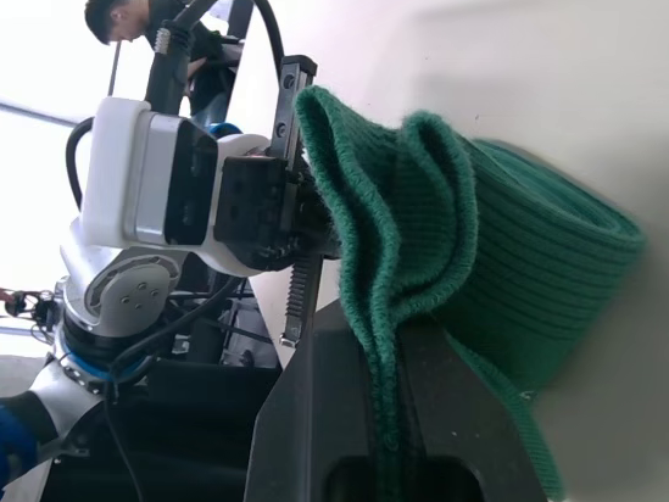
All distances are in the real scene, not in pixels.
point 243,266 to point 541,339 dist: 12.8 centimetres.
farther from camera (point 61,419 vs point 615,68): Point 61,419.
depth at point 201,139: 16.3 centimetres.
